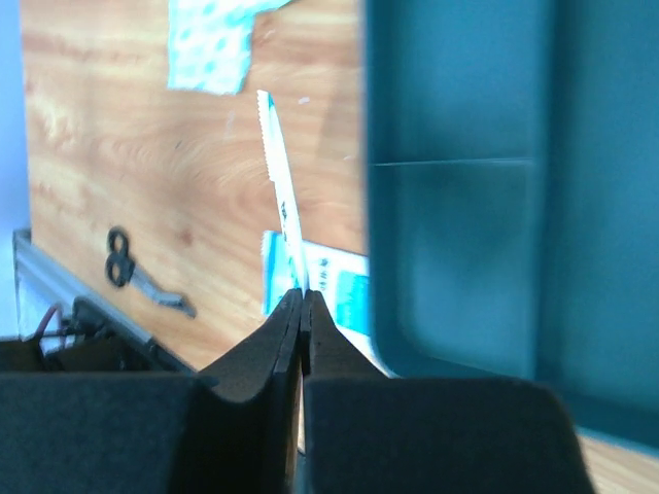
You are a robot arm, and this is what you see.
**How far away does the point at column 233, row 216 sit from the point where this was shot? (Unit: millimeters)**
Somewhere near 322 mm.

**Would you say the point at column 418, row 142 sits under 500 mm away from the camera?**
Yep.

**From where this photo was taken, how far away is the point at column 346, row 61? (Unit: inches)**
9.6 in or so.

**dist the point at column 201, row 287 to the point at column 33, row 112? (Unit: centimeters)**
About 35.0 cm, straight-line.

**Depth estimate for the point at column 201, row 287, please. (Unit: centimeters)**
Approximately 36.0 cm.

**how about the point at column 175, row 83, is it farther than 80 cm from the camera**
Nope.

